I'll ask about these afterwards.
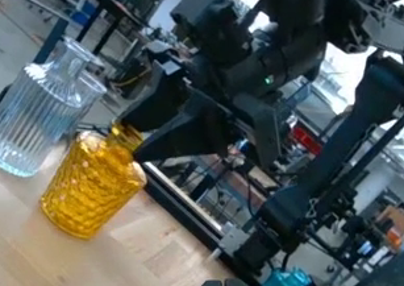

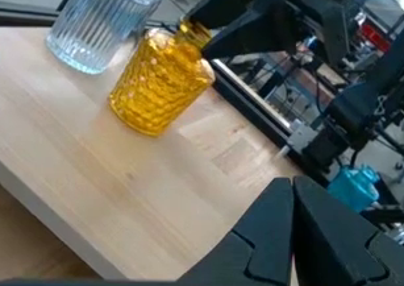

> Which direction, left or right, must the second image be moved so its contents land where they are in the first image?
left
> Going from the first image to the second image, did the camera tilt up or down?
down
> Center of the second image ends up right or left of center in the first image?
left
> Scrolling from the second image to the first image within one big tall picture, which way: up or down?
up
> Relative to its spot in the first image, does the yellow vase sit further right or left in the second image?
right
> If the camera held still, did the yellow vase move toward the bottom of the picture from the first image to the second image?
no
